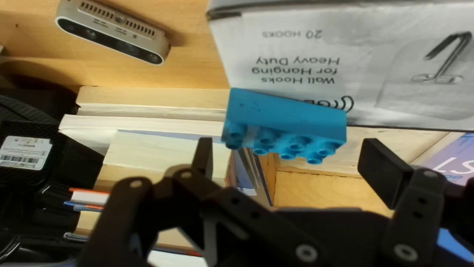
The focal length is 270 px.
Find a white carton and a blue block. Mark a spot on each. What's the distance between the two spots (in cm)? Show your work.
White carton: at (372, 58), depth: about 11.1 cm
Blue block: at (289, 127), depth: about 14.2 cm
Offset across the image: about 3.9 cm
Depth offset = 14.2 - 11.1 = 3.1 cm
Total distance = sqrt(offset across the image^2 + depth offset^2) = sqrt(3.9^2 + 3.1^2) = 5.0 cm
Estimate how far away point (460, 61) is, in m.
0.10
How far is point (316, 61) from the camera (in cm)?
11.8
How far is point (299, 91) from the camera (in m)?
0.14
